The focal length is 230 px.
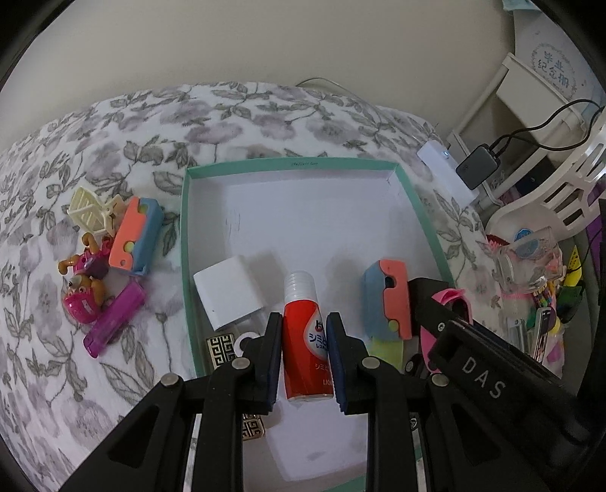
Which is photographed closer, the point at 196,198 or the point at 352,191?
the point at 196,198

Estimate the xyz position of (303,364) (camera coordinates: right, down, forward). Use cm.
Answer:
(0.1, 4.5, 9.4)

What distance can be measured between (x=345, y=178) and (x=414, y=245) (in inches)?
4.20

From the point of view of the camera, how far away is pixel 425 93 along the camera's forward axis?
34.7 centimetres

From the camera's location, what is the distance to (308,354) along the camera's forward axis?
0.318 ft

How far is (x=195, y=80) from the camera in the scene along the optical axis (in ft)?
0.966

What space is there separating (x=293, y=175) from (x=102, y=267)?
20.9 cm

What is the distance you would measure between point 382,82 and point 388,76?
20 mm

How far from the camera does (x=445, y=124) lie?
0.415 metres

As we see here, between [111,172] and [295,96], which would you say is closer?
[111,172]

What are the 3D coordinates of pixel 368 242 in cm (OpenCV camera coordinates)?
(6.6, -1.7, 22.3)

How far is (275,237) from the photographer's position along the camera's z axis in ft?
0.672

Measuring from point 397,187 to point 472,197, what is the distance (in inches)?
5.71

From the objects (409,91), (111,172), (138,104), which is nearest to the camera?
(111,172)

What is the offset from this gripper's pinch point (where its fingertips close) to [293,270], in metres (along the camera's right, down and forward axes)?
(-0.007, -0.026, 0.066)

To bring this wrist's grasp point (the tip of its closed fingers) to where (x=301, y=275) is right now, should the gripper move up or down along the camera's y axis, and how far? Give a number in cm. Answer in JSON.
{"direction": "up", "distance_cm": 2.5}

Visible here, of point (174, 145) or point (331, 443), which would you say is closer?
point (331, 443)

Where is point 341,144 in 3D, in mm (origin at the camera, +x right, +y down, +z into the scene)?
(52, -154, 278)

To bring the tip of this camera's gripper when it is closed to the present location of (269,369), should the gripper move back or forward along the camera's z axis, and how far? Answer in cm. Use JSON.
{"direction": "back", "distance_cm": 5.3}

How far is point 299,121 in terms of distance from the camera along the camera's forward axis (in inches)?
11.00

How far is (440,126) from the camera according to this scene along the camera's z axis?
1.392ft

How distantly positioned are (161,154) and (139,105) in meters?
0.167

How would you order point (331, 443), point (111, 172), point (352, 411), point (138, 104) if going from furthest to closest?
1. point (138, 104)
2. point (111, 172)
3. point (331, 443)
4. point (352, 411)

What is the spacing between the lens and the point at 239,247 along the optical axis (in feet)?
0.640

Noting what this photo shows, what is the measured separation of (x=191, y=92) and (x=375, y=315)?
0.405 m

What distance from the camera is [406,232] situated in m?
0.240

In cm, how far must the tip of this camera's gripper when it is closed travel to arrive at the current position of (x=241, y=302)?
4.6
